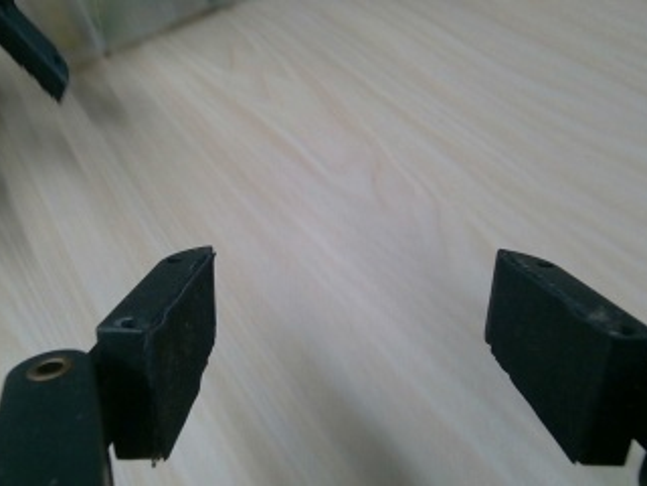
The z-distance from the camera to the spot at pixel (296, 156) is 226 millimeters.
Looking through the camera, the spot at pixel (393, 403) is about 153 millimeters away.
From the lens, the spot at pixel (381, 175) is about 216 millimeters away.
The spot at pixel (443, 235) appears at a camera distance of 194 millimeters.
